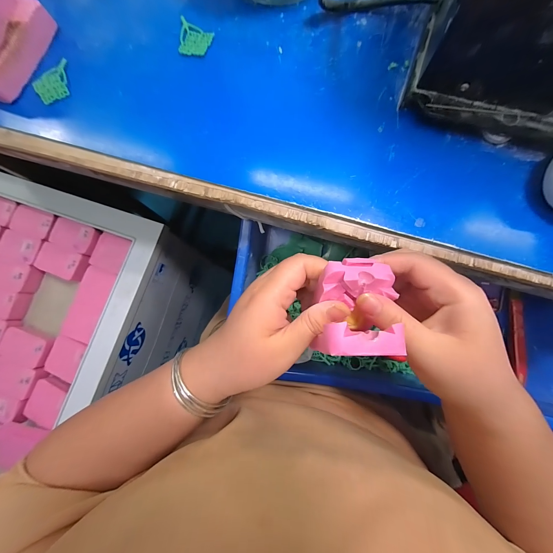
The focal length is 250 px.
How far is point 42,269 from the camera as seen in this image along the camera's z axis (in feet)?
1.328

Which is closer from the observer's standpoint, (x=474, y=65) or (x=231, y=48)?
(x=474, y=65)

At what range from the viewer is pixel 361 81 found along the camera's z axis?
0.725 feet

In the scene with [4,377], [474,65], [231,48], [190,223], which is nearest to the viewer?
[474,65]

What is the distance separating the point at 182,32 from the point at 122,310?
339 mm

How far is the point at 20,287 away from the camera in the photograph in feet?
1.311

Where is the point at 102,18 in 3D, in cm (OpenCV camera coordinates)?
(-17.5, -26.1, 24.9)

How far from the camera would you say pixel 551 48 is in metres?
0.149

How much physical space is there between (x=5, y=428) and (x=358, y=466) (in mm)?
499

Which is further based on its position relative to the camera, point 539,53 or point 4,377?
point 4,377

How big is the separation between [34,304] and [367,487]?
1.781 feet

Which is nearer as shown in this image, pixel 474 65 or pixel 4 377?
pixel 474 65

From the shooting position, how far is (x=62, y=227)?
40.9 cm

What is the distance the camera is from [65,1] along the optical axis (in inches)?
10.17

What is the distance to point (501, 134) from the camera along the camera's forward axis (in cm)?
19.4

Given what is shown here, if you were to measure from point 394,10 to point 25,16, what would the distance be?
0.338 m

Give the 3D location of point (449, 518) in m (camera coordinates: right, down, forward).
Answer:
(0.106, 0.148, 0.151)

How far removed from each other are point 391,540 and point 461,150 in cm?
27.9

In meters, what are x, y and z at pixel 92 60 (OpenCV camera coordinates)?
(-0.179, -0.209, 0.239)

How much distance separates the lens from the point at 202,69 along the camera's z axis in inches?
9.14

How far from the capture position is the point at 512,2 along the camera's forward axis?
135 millimetres

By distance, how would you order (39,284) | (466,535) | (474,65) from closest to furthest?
1. (466,535)
2. (474,65)
3. (39,284)

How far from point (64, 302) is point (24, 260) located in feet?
0.317
